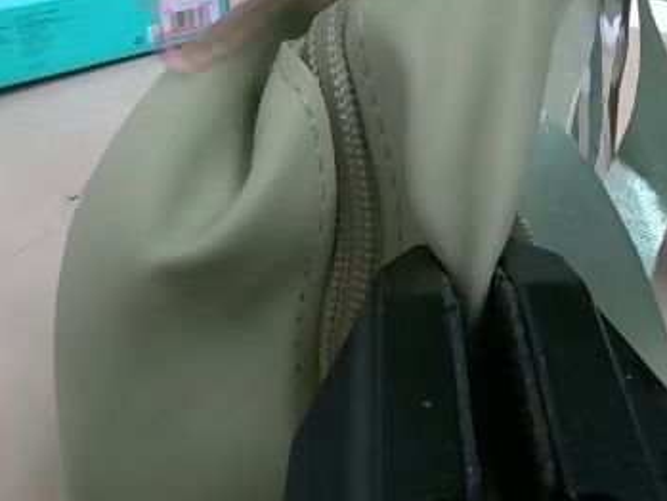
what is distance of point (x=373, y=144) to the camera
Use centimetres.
9.8
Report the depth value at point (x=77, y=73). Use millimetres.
455
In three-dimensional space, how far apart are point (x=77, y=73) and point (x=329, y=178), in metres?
0.398
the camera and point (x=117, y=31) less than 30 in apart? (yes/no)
Yes
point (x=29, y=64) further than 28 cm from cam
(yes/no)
Yes
